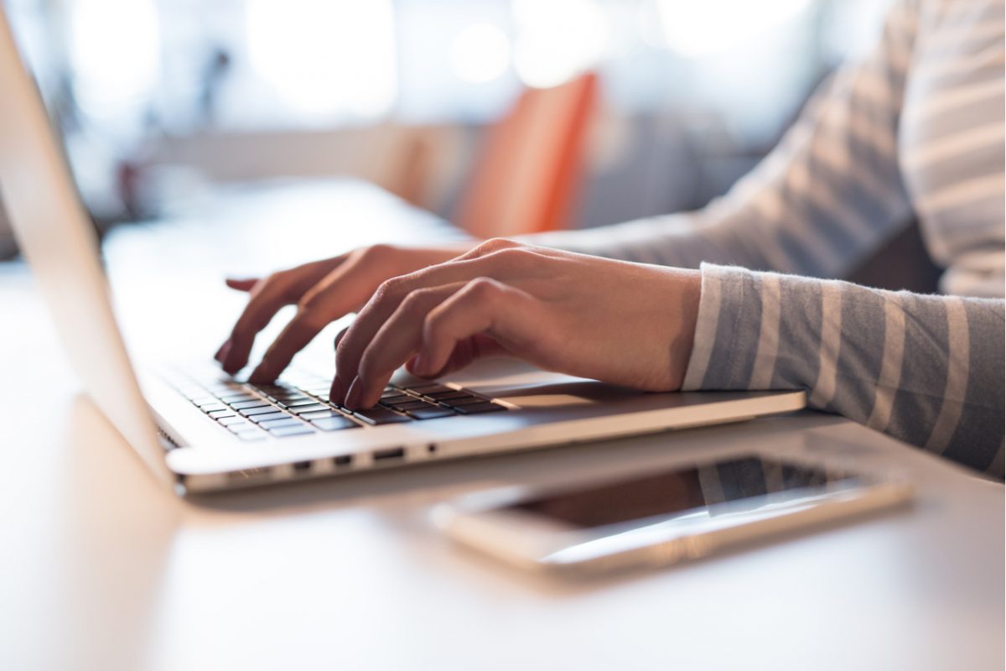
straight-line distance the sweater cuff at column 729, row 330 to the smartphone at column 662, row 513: 11.9 centimetres
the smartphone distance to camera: 42.4 centimetres
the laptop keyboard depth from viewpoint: 54.2 centimetres
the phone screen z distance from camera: 43.8 centimetres
